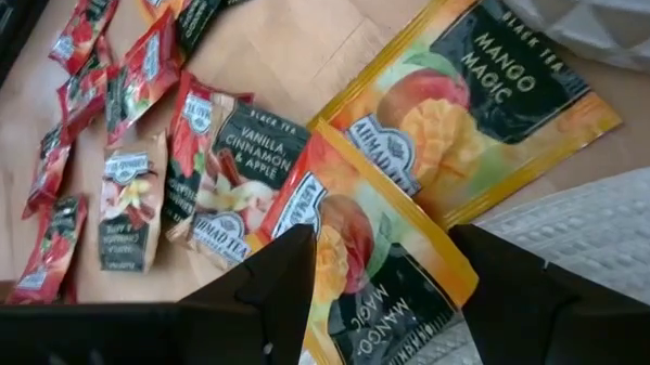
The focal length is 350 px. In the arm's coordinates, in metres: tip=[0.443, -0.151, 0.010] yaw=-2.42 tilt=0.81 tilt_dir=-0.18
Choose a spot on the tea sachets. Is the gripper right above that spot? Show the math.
Tea sachets: at (325, 192)
Going straight down, the gripper lands at: (382, 231)
Gap right in the picture ≈ -0.019 m
Gap up in the picture ≈ 0.014 m
Picture right, in the arm's axes = (cos(yaw), sin(yaw)) = (cos(-2.42), sin(-2.42)) = (-0.751, -0.661)
Picture up, in the arm's axes = (-sin(yaw), cos(yaw)) = (0.661, -0.751)
Move = gap right × picture right + gap up × picture up = -0.019 × (-0.751, -0.661) + 0.014 × (0.661, -0.751) = (0.024, 0.002) m
Target = tip + move = (0.443, -0.151) + (0.024, 0.002) = (0.467, -0.149) m
Distance to move = √(0.024² + 0.002²) = 0.024 m
Lined up (within 0.02 m)? 0.024 ≥ 0.02, so no
